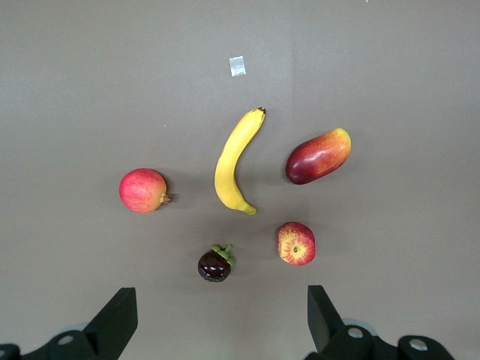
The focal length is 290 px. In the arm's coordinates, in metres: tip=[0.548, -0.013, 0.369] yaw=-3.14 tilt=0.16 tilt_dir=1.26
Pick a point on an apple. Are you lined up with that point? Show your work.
Apple: at (296, 243)
Spot straight below the gripper: (246, 167)
Gap right in the picture ≈ 0.086 m
Gap up in the picture ≈ -0.120 m
Picture right, in the arm's axes = (cos(yaw), sin(yaw)) = (cos(-3.14), sin(-3.14)) = (-1.000, -0.002)
Picture up, in the arm's axes = (-sin(yaw), cos(yaw)) = (0.002, -1.000)
Move = gap right * picture right + gap up * picture up = 0.086 * (-1.000, -0.002) + (-0.120) * (0.002, -1.000) = (-0.086, 0.120) m
Goal = tip + move = (0.548, -0.013) + (-0.086, 0.120) = (0.462, 0.107) m
Distance to move = sqrt((-0.086)^2 + 0.120^2) = 0.148 m
Lined up (within 0.02 m)? 0.148 >= 0.02, so no
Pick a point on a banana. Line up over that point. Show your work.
Banana: at (234, 160)
Spot straight below the gripper: (246, 167)
Gap right in the picture ≈ -0.019 m
Gap up in the picture ≈ 0.019 m
Picture right, in the arm's axes = (cos(yaw), sin(yaw)) = (cos(-3.14), sin(-3.14)) = (-1.000, -0.002)
Picture up, in the arm's axes = (-sin(yaw), cos(yaw)) = (0.002, -1.000)
Move = gap right * picture right + gap up * picture up = -0.019 * (-1.000, -0.002) + 0.019 * (0.002, -1.000) = (0.019, -0.019) m
Goal = tip + move = (0.548, -0.013) + (0.019, -0.019) = (0.567, -0.032) m
Distance to move = sqrt(0.019^2 + (-0.019)^2) = 0.027 m
Lined up already (within 0.02 m)? 0.027 >= 0.02, so no
